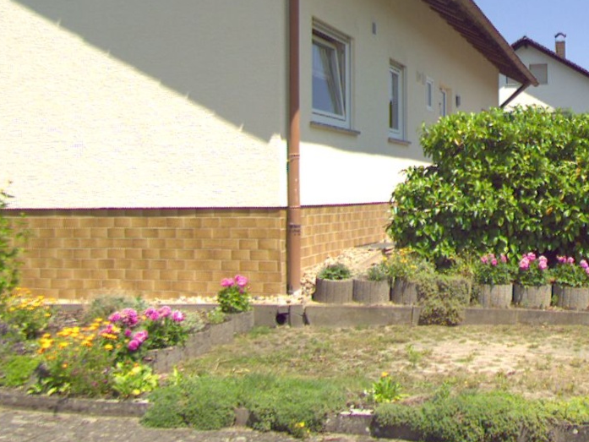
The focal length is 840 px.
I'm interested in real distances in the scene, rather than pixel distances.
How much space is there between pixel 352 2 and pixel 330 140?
6.13ft

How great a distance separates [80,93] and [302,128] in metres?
2.34

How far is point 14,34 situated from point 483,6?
6.95 metres

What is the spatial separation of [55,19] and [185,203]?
2.42 meters

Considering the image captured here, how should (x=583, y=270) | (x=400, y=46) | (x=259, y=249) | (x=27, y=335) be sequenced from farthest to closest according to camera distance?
(x=400, y=46) > (x=259, y=249) > (x=583, y=270) > (x=27, y=335)

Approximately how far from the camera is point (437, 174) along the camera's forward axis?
8.90 m

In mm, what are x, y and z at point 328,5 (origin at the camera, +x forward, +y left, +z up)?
(9629, -397, 2384)

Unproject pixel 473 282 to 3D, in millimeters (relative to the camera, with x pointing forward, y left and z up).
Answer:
(7988, -1737, -578)

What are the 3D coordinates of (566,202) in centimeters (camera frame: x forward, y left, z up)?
(836, -281, 18)

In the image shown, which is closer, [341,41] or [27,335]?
[27,335]

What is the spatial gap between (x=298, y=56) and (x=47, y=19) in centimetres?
273

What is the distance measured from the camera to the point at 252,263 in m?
8.64

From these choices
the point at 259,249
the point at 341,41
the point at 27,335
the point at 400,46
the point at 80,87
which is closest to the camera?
the point at 27,335

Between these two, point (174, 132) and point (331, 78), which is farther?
point (331, 78)

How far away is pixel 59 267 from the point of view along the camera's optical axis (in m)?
9.49

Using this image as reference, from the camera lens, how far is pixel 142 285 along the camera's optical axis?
912cm

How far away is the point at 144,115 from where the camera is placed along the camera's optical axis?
9.04 m

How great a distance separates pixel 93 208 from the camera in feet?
30.5

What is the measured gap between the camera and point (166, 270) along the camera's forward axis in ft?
29.6

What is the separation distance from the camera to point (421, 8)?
1367 centimetres

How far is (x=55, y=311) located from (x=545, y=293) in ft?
14.7

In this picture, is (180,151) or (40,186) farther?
(40,186)

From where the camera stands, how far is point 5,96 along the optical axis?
9.69m
